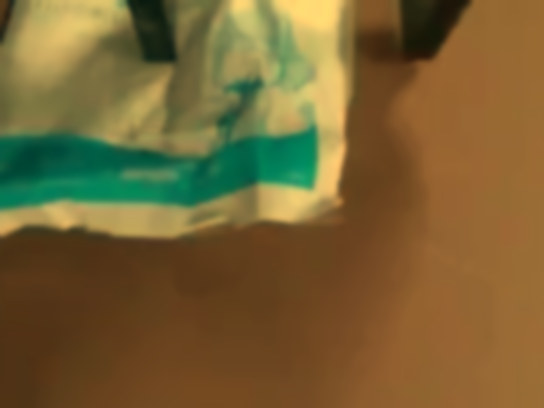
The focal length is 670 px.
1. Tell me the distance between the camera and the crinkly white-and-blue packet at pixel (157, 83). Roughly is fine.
around 14 cm
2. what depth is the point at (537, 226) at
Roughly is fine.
around 13 cm
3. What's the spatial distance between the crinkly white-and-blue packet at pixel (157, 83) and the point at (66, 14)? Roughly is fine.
around 3 cm
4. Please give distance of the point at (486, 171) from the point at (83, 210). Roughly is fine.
around 8 cm
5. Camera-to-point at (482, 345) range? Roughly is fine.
around 12 cm
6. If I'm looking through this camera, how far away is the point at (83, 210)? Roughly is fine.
around 14 cm
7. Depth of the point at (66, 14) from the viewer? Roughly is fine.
around 15 cm
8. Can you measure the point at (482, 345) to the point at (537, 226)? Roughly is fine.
around 3 cm
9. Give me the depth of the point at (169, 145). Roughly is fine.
around 14 cm
